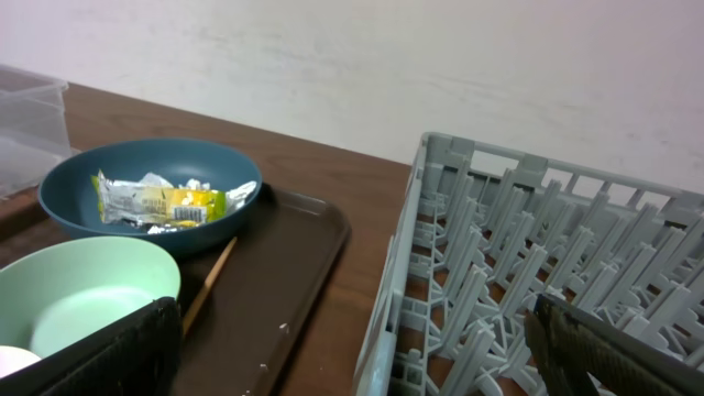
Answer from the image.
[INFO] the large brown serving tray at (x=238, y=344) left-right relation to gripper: left
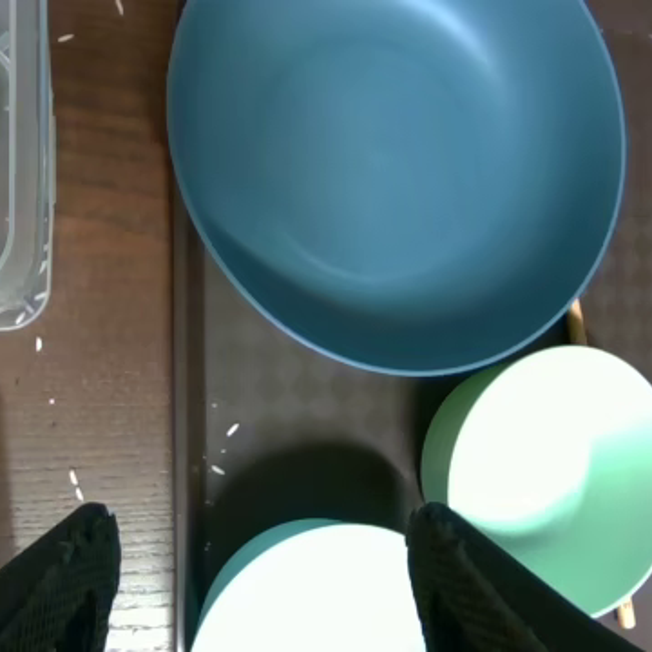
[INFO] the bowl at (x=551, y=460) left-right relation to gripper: right
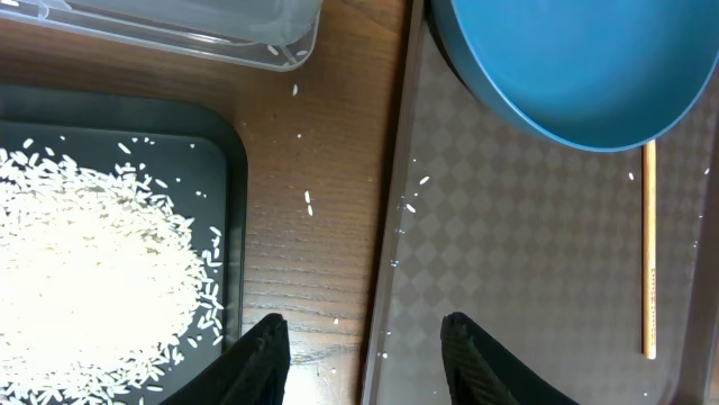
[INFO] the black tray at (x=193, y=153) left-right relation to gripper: left
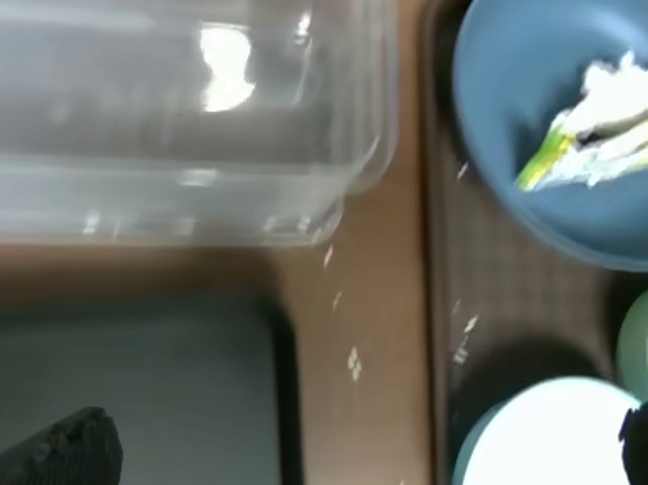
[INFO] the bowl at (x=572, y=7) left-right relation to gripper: right
